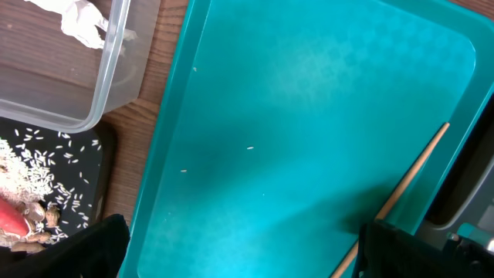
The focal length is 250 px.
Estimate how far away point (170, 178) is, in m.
0.27
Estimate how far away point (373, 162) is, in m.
0.27
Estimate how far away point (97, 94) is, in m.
0.15
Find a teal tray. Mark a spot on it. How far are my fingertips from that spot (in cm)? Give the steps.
Where the fingertips would meet: at (244, 228), depth ~ 9.5 cm
Teal tray: at (326, 82), depth ~ 25.1 cm
Forward = object depth - fingertip depth = 25.1 - 9.5 = 15.6 cm
Right of the fingertips ~ 8.1 cm
Down from the fingertips ~ -9.1 cm
Straight-line distance = sqrt(forward**2 + right**2 + down**2) = sqrt(15.6**2 + 8.1**2 + (-9.1)**2) = 19.8 cm
